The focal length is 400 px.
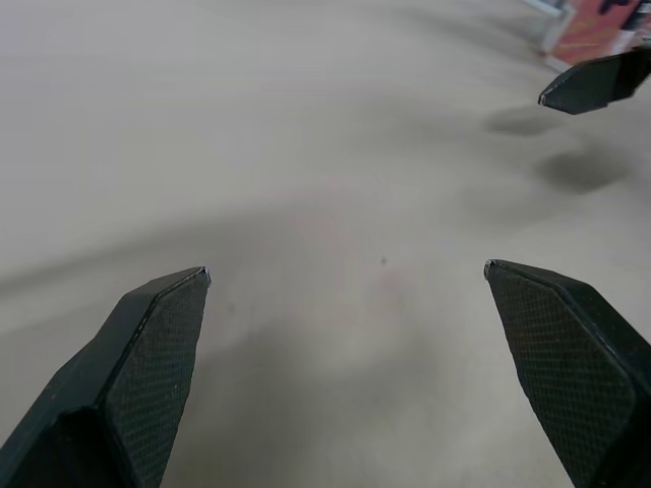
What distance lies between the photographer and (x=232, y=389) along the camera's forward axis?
0.331ft

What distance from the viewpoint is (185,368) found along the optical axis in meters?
0.085

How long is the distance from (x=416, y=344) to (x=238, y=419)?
0.058 metres

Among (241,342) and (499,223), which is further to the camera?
(499,223)

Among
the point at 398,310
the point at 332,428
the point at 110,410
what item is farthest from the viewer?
the point at 398,310

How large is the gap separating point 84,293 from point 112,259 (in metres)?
0.014

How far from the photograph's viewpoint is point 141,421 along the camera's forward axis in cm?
6.5

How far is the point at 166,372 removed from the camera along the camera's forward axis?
7.4 cm

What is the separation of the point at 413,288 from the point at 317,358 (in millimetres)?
45

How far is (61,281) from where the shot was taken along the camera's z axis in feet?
0.368

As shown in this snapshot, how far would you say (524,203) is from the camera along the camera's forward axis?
0.649 feet

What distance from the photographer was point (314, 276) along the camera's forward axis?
136 millimetres

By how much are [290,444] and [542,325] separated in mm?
64

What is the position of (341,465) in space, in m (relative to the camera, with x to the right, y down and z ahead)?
(0.003, 0.054, 0.097)

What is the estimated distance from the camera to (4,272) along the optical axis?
0.359 ft

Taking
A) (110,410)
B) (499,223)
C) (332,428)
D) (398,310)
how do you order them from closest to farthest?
(110,410)
(332,428)
(398,310)
(499,223)

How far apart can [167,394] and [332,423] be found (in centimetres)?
4.7

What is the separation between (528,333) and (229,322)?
0.077 metres

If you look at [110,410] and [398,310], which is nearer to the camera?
[110,410]

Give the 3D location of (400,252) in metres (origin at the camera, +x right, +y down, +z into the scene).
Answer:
(0.028, 0.003, 0.152)

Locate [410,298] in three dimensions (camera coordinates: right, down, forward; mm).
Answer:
(28, 19, 137)

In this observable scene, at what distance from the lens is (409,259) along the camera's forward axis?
0.150 metres

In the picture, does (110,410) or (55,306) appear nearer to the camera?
(110,410)
